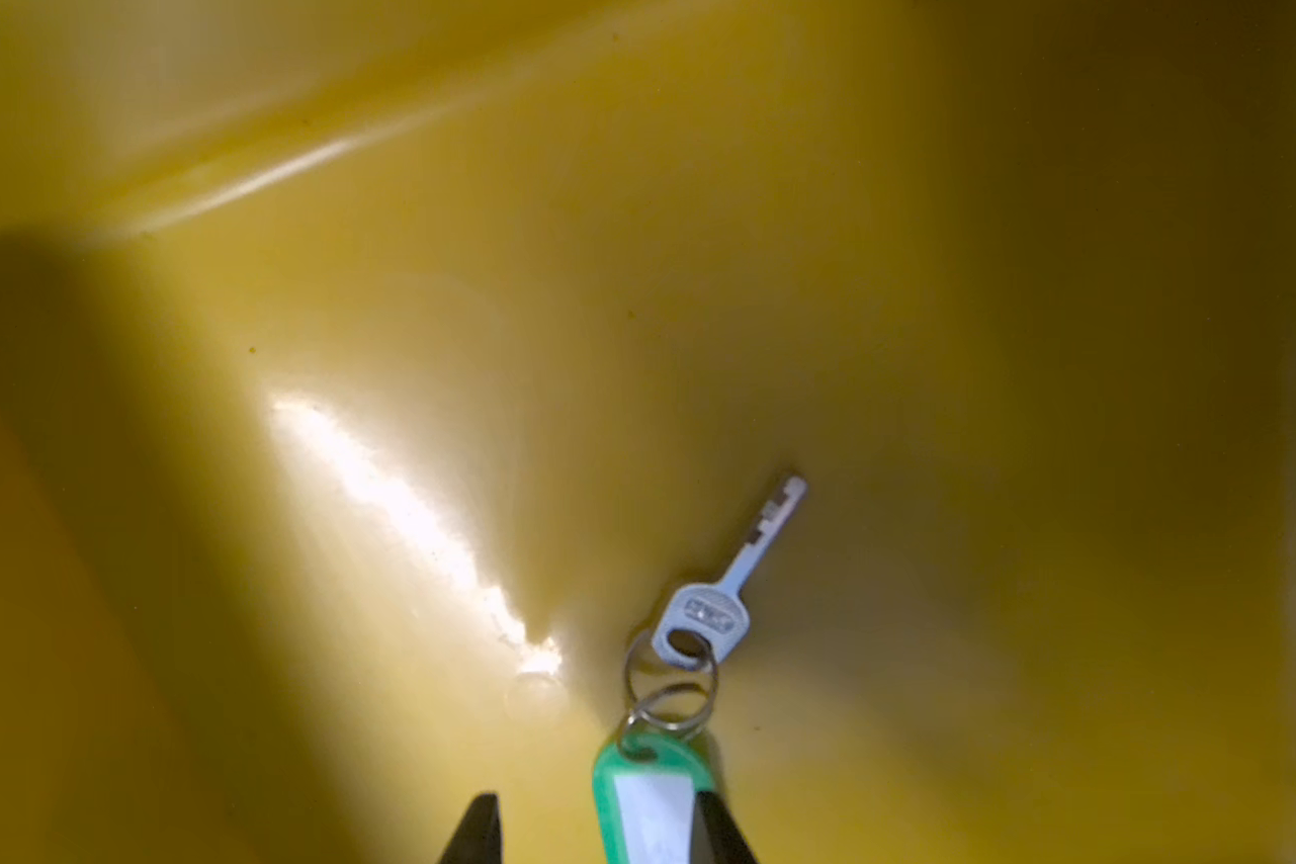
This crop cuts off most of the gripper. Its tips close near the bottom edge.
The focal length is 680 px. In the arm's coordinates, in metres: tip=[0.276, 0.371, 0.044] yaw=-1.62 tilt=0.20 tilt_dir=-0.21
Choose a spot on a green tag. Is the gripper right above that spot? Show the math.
Green tag: at (643, 792)
Spot straight below the gripper: (575, 731)
Gap right in the image: about 0.011 m
Gap up in the image: about -0.008 m
Image right, in the arm's axes = (cos(yaw), sin(yaw)) = (cos(-1.62), sin(-1.62)) = (-0.049, -0.999)
Image up, in the arm's axes = (-sin(yaw), cos(yaw)) = (0.999, -0.049)
Move = gap right * image right + gap up * image up = 0.011 * (-0.049, -0.999) + (-0.008) * (0.999, -0.049) = (-0.009, -0.011) m
Goal = tip + move = (0.276, 0.371) + (-0.009, -0.011) = (0.267, 0.360) m
Distance to move = sqrt((-0.009)^2 + (-0.011)^2) = 0.014 m
Lined up (within 0.02 m)? 0.014 < 0.02, so yes
